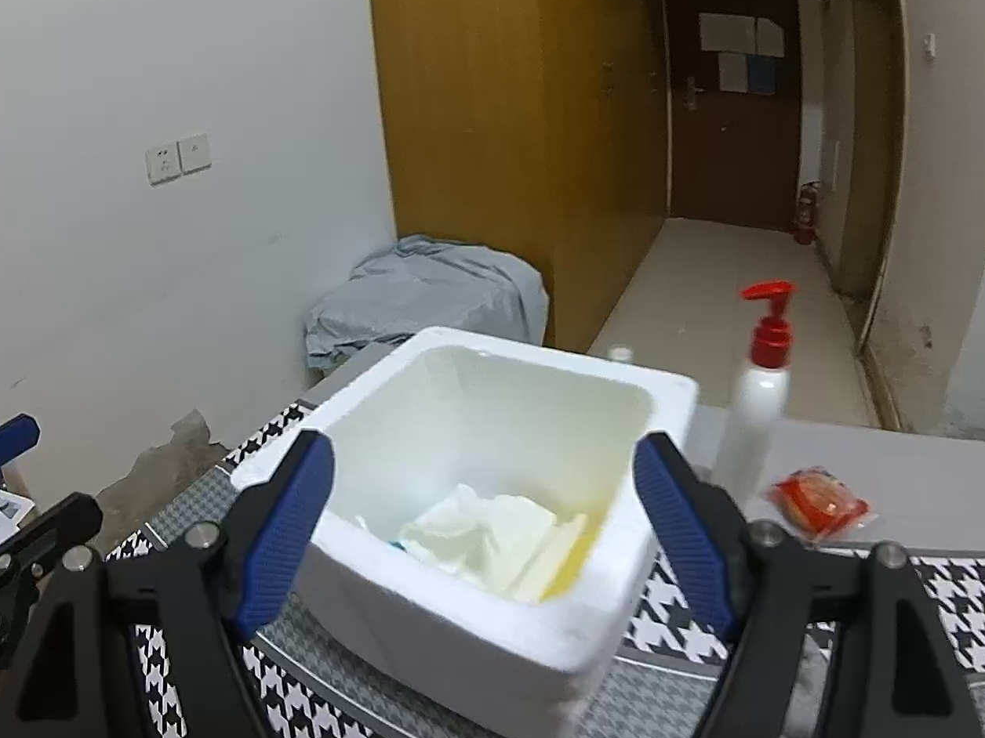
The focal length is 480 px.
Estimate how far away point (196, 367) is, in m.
1.07
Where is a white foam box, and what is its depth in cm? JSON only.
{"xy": [457, 406], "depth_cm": 31.7}
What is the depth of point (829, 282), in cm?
236.6
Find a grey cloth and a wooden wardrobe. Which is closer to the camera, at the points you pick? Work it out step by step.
Grey cloth: at (423, 283), depth: about 141.8 cm
Wooden wardrobe: at (522, 53), depth: about 120.8 cm
Depths: 120.8 < 141.8
Answer: wooden wardrobe
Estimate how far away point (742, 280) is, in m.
2.48
